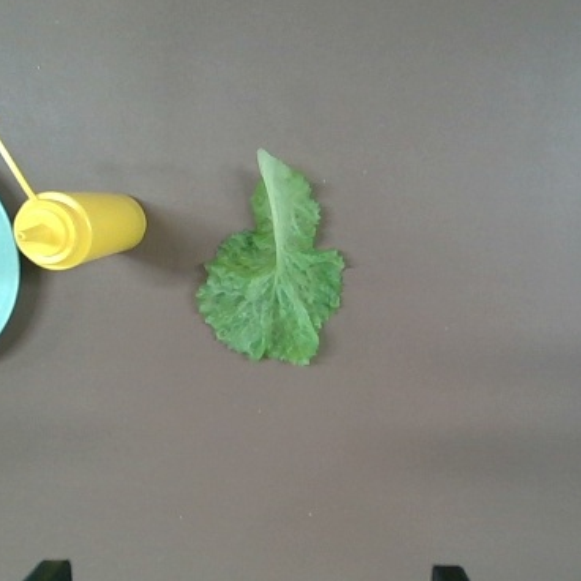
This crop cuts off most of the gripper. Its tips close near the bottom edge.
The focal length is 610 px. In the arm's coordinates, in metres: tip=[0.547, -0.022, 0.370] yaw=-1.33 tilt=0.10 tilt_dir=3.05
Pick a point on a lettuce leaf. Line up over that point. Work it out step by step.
Lettuce leaf: pixel (273, 283)
Where the gripper would land: (293, 338)
Offset right in the picture: about -0.015 m
Offset up in the picture: about 0.048 m
Picture right, in the arm's axes = (cos(yaw), sin(yaw)) = (cos(-1.33), sin(-1.33)) = (0.238, -0.971)
Picture up, in the arm's axes = (-sin(yaw), cos(yaw)) = (0.971, 0.238)
Move = offset right * picture right + offset up * picture up = -0.015 * (0.238, -0.971) + 0.048 * (0.971, 0.238) = (0.043, 0.026) m
Goal = tip + move = (0.547, -0.022) + (0.043, 0.026) = (0.590, 0.004) m
Distance to move = sqrt(0.043^2 + 0.026^2) = 0.050 m
Lined up to begin with (within 0.02 m)? 0.050 >= 0.02, so no
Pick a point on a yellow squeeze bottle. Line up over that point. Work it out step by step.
Yellow squeeze bottle: pixel (81, 228)
Where the gripper would land: (293, 338)
Offset right in the picture: about -0.124 m
Offset up in the picture: about 0.094 m
Picture right, in the arm's axes = (cos(yaw), sin(yaw)) = (cos(-1.33), sin(-1.33)) = (0.238, -0.971)
Picture up, in the arm's axes = (-sin(yaw), cos(yaw)) = (0.971, 0.238)
Move = offset right * picture right + offset up * picture up = -0.124 * (0.238, -0.971) + 0.094 * (0.971, 0.238) = (0.062, 0.143) m
Goal = tip + move = (0.547, -0.022) + (0.062, 0.143) = (0.609, 0.121) m
Distance to move = sqrt(0.062^2 + 0.143^2) = 0.156 m
Lined up to begin with (within 0.02 m)? 0.156 >= 0.02, so no
